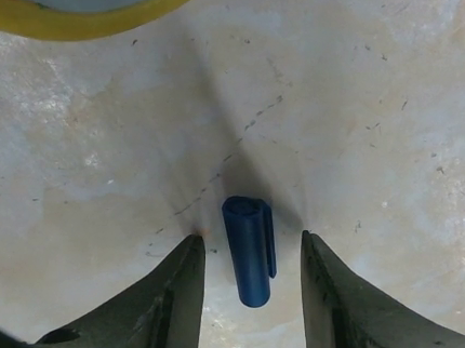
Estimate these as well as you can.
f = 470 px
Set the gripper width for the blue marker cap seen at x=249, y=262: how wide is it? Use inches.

0.6 inches

